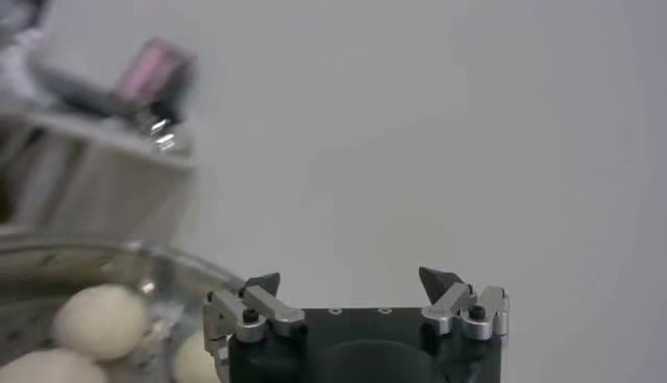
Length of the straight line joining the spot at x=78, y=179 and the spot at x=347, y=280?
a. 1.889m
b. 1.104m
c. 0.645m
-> b
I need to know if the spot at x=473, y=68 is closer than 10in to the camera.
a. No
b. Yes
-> a
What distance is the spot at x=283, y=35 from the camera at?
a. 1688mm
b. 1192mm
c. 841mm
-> c
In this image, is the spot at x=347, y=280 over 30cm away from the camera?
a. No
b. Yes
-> b
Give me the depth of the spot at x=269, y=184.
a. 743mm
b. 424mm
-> a
